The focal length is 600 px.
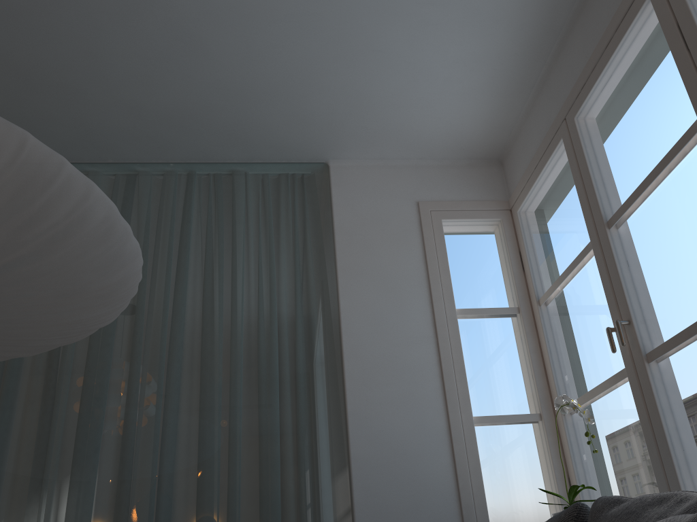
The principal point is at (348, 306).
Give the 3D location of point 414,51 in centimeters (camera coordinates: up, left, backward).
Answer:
(109, -28, -257)

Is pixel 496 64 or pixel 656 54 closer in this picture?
pixel 496 64

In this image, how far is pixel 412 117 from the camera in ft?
9.64

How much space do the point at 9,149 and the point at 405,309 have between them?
6.42ft

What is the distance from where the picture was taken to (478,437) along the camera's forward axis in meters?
29.1

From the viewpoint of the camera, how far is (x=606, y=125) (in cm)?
3250

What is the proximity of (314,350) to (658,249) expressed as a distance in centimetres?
2589

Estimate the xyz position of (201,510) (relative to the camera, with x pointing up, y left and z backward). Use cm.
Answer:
(-82, 59, -242)

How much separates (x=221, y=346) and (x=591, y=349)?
26448mm

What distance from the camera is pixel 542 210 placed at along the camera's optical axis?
114 ft

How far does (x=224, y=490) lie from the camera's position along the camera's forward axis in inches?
96.9

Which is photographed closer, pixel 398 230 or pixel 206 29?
pixel 206 29

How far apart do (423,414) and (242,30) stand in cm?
178

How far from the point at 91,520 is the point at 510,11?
8.62ft

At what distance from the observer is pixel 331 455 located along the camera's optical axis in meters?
2.56

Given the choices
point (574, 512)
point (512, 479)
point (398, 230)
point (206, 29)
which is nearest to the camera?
point (574, 512)

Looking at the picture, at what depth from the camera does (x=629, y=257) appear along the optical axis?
3315 cm

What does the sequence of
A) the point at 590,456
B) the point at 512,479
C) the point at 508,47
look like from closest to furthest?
the point at 508,47
the point at 512,479
the point at 590,456

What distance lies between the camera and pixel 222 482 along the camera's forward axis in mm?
2475

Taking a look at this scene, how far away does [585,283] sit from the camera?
87.4 feet

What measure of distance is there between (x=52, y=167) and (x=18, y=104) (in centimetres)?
174

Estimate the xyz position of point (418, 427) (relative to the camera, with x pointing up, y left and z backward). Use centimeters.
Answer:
(-54, -31, -264)
